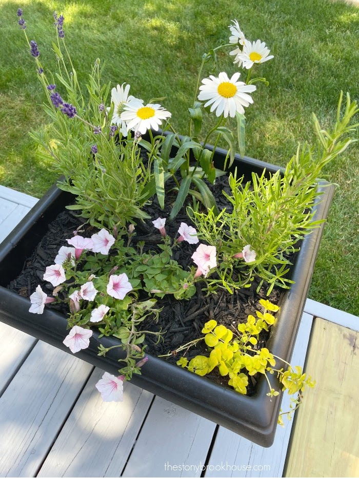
the pink petunia at pixel (204,259) grasp width: 44 mm
the white daisy at pixel (225,94) width, estimated: 77 mm
